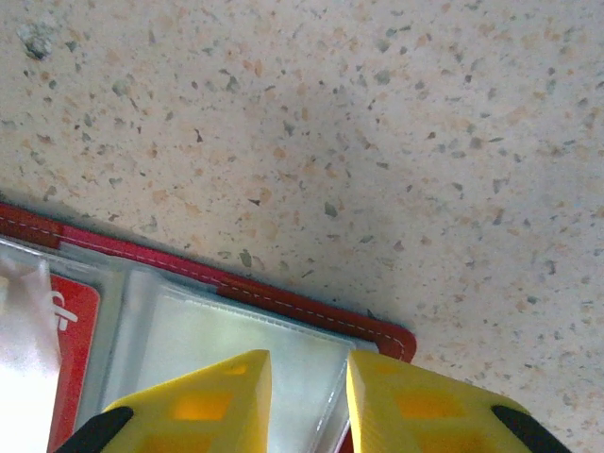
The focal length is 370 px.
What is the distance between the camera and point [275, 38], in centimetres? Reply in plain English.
It's roughly 8.7 centimetres from the lens.
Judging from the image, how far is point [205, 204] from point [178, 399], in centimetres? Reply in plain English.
They're about 4.8 centimetres apart.
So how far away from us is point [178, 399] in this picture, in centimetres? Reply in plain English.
Estimated at 7.0 centimetres.
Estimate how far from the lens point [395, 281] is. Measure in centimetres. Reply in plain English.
It's about 10.3 centimetres away.
